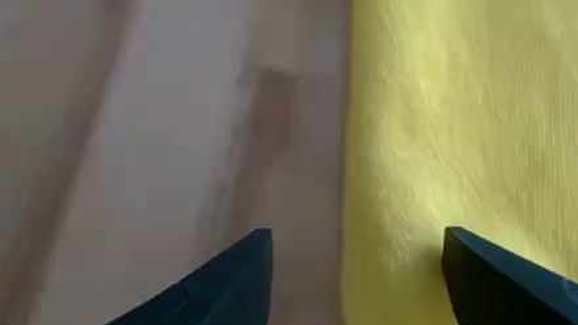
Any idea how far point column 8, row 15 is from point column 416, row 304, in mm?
Looks like 153 millimeters.
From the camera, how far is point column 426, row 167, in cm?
Point column 426, row 167 sits about 12.0 centimeters away.
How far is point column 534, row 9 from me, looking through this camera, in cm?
Around 14.2 centimeters.
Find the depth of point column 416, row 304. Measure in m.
I'd say 0.109 meters.
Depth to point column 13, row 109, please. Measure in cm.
That's 13.3 centimeters.
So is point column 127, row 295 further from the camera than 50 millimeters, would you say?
Yes
